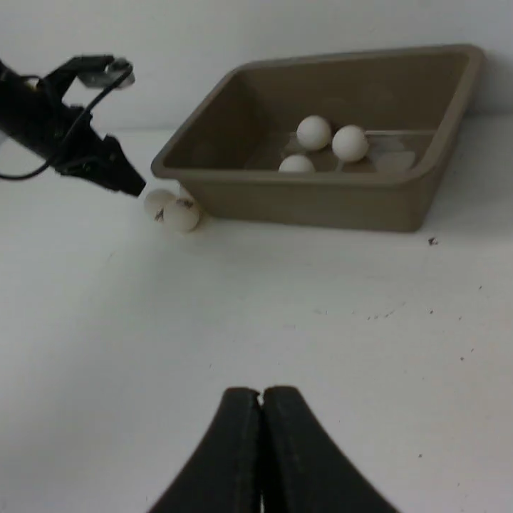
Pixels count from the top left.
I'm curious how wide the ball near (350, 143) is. Around 36 mm, I'd say.
